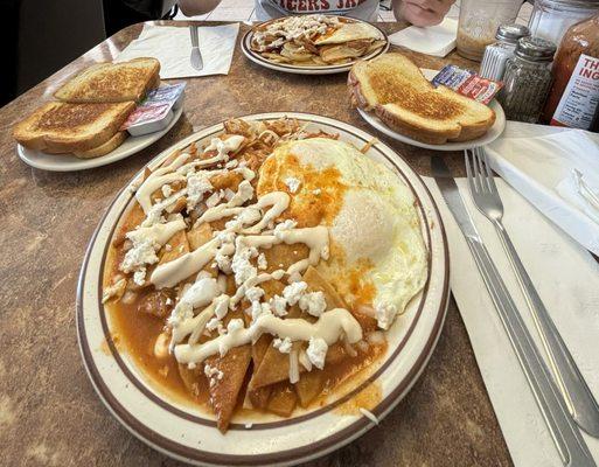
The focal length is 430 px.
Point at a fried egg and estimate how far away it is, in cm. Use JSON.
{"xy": [353, 222], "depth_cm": 33.9}
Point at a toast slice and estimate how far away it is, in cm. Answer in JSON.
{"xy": [416, 102], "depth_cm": 49.4}
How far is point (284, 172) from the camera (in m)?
0.375
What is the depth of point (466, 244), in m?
0.369
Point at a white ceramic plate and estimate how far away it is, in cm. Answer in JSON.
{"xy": [96, 161], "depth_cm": 45.2}
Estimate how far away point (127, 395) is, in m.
0.274
